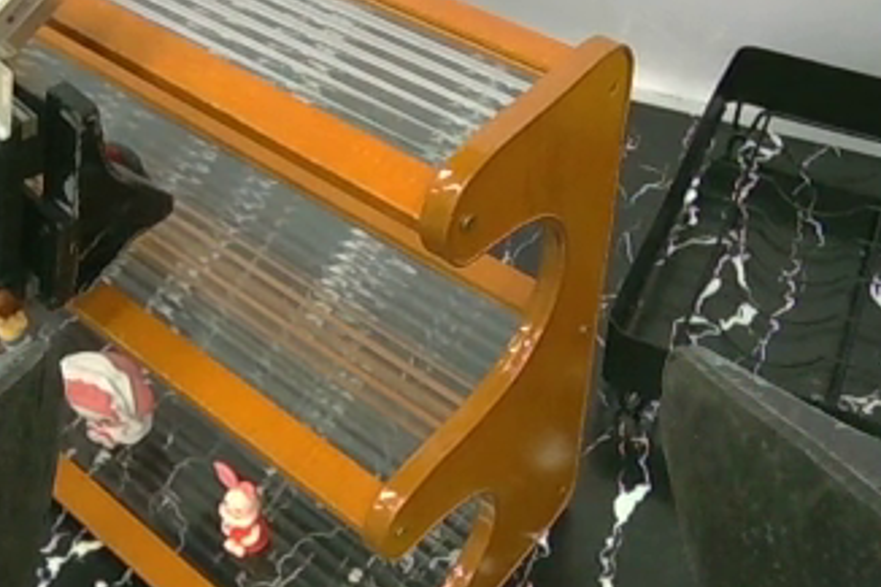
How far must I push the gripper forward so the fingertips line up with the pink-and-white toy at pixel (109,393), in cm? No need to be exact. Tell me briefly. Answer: 22 cm ahead.
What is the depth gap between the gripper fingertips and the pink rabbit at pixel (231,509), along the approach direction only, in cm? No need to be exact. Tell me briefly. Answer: 15 cm along the approach axis.
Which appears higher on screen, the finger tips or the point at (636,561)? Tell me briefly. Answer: The finger tips are higher in the photo.
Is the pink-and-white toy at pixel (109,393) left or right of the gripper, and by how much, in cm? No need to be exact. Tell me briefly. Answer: Looks like 14 cm left.
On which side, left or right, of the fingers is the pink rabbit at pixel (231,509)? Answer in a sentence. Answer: For the pink rabbit at pixel (231,509), it's left.
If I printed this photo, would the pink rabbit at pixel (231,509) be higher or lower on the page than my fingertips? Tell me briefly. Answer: The pink rabbit at pixel (231,509) is lower in the photo.
